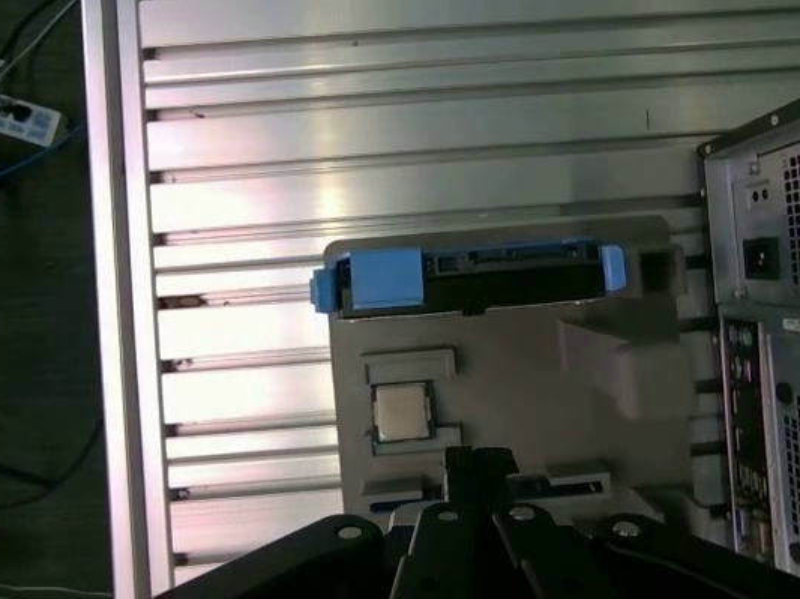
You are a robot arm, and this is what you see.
Q1. Would the disk need a longer hook than the small square processor chip at (398, 410) to pull it in to the camera?
A1. No.

Q2. If pixel size alone were used to judge real size, would that method overestimate or underestimate the small square processor chip at (398, 410) relative to the disk?
A2. Underestimate.

Q3. A scanner reads this picture one horizontal line at a time, beginning with the top line. Which of the disk or the small square processor chip at (398, 410) does it reach first?
A3. The disk.

